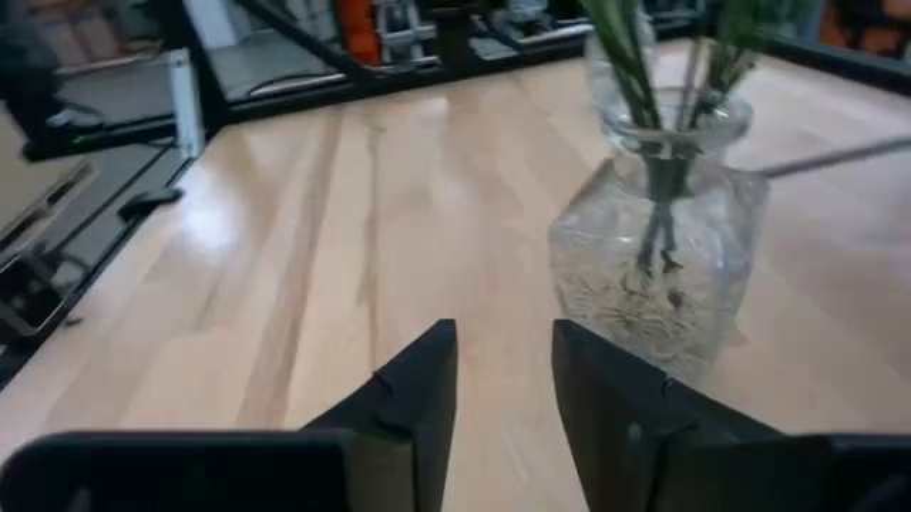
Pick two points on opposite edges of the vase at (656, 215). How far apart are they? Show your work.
Physical size ≈ 6.3 cm
Edge pixels: (585, 184), (752, 258)
Size in the image = √((752 - 585)² + (258 - 184)²) = 183 px
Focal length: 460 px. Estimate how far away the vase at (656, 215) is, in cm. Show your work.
Distance = focal length × physical size / size in the image = 460 × 6.3 / 183 = 15.8 cm
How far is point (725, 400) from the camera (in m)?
0.204
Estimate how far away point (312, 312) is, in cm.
29.6
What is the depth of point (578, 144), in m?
0.439
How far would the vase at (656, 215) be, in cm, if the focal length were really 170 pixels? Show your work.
Distance = focal length × physical size / size in the image = 170 × 6.3 / 183 = 5.9 cm
